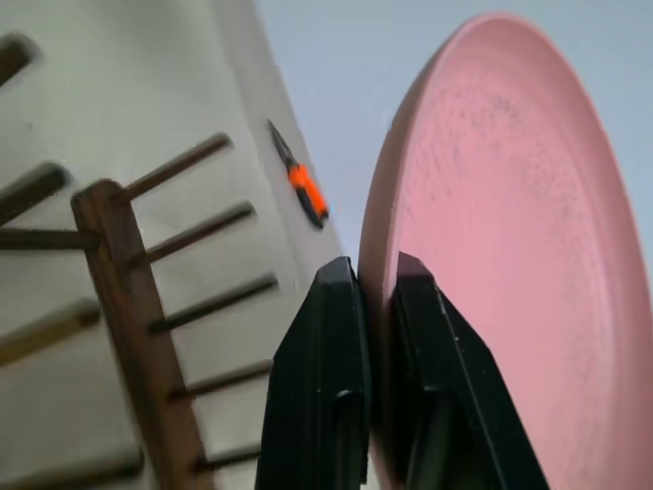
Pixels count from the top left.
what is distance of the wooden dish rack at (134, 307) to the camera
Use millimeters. 217 mm
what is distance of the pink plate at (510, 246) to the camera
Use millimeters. 163 mm
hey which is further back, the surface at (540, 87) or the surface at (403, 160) the surface at (540, 87)
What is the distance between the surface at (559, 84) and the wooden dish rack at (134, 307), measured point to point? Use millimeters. 233 mm
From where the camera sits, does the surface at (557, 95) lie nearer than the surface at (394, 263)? no
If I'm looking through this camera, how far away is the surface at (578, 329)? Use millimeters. 192 mm
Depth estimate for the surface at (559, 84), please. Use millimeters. 171 mm
